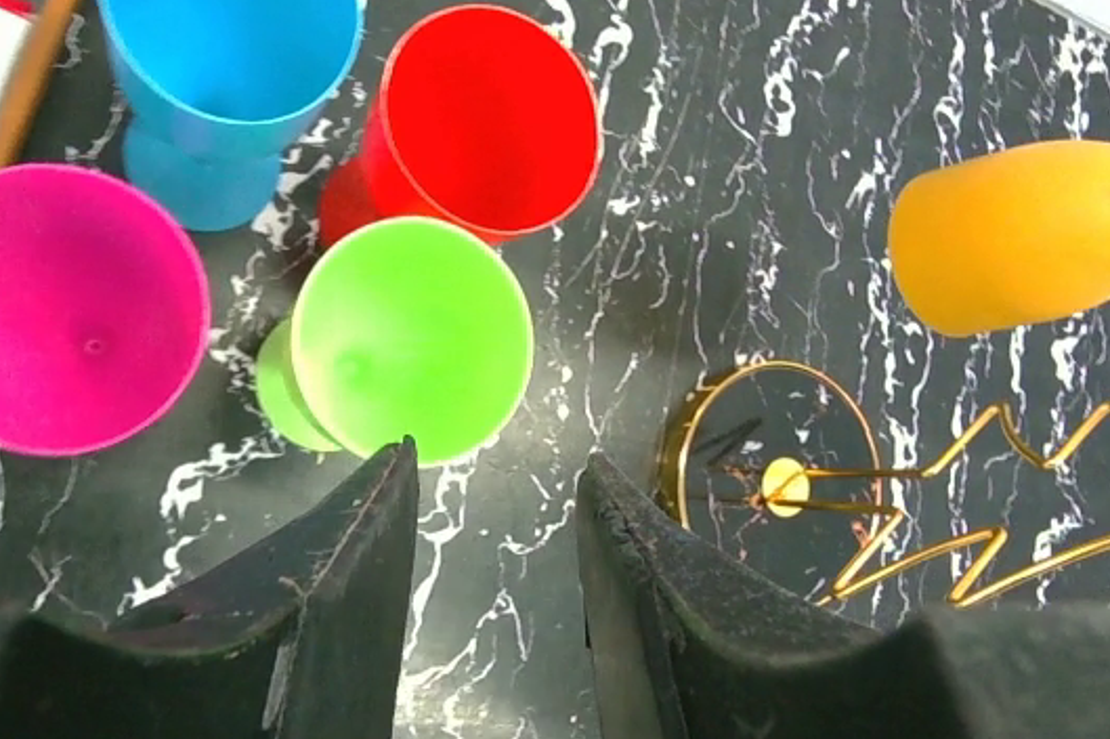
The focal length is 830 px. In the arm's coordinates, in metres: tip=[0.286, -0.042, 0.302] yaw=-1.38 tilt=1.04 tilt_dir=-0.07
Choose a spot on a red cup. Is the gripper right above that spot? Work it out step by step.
Red cup: at (483, 133)
Going straight down, the gripper lands at: (274, 462)
Gap right in the image ≈ 0.071 m
Gap up in the image ≈ 0.144 m
Image right, in the arm's axes = (cos(yaw), sin(yaw)) = (cos(-1.38), sin(-1.38)) = (0.190, -0.982)
Image up, in the arm's axes = (-sin(yaw), cos(yaw)) = (0.982, 0.190)
Move = gap right × image right + gap up × image up = 0.071 × (0.190, -0.982) + 0.144 × (0.982, 0.190) = (0.155, -0.042) m
Target = tip + move = (0.286, -0.042) + (0.155, -0.042) = (0.441, -0.084) m
Distance to move = √(0.155² + (-0.042)²) = 0.161 m
Lined up (within 0.02 m)? 0.161 ≥ 0.02, so no
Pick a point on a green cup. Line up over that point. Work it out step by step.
Green cup: at (403, 339)
Going straight down, the gripper lands at: (274, 462)
Gap right in the image ≈ 0.040 m
Gap up in the image ≈ 0.052 m
Image right, in the arm's axes = (cos(yaw), sin(yaw)) = (cos(-1.38), sin(-1.38)) = (0.190, -0.982)
Image up, in the arm's axes = (-sin(yaw), cos(yaw)) = (0.982, 0.190)
Move = gap right × image right + gap up × image up = 0.040 × (0.190, -0.982) + 0.052 × (0.982, 0.190) = (0.059, -0.029) m
Target = tip + move = (0.286, -0.042) + (0.059, -0.029) = (0.345, -0.071) m
Distance to move = √(0.059² + (-0.029)²) = 0.066 m
Lined up already (within 0.02 m)? 0.066 ≥ 0.02, so no
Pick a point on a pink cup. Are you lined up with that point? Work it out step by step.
Pink cup: at (49, 318)
Going straight down, the gripper lands at: (274, 462)
Gap right in the image ≈ -0.096 m
Gap up in the image ≈ 0.055 m
Image right, in the arm's axes = (cos(yaw), sin(yaw)) = (cos(-1.38), sin(-1.38)) = (0.190, -0.982)
Image up, in the arm's axes = (-sin(yaw), cos(yaw)) = (0.982, 0.190)
Move = gap right × image right + gap up × image up = -0.096 × (0.190, -0.982) + 0.055 × (0.982, 0.190) = (0.036, 0.105) m
Target = tip + move = (0.286, -0.042) + (0.036, 0.105) = (0.322, 0.063) m
Distance to move = √(0.036² + 0.105²) = 0.111 m
Lined up (within 0.02 m)? 0.111 ≥ 0.02, so no
